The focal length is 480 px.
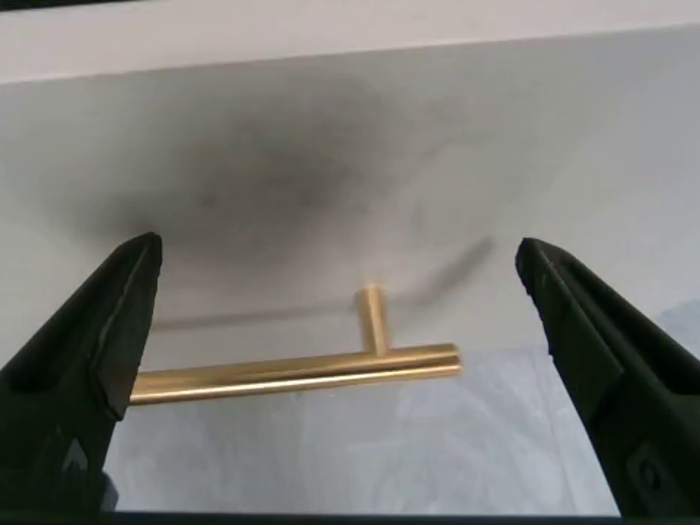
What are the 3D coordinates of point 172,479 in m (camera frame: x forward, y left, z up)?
(0.553, 0.213, -0.261)

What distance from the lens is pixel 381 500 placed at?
55.2cm

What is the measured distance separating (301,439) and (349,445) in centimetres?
5.9

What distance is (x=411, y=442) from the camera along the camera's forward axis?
1.910 feet

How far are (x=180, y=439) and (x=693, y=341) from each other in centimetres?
66.2

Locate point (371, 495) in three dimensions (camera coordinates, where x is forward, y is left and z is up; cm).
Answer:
(55.5, -2.3, -27.0)

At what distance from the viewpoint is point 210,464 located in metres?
0.56

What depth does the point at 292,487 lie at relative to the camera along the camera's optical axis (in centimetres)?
55.4

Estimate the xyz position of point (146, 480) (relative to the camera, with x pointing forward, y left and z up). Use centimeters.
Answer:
(55.1, 24.5, -26.3)

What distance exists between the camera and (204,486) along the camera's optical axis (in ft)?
1.81

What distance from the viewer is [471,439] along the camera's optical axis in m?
0.59

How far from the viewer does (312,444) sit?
576 millimetres

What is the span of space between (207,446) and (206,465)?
22 mm

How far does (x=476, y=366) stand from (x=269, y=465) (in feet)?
0.94

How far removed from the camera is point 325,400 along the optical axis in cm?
59.7

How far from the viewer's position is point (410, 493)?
1.832 ft
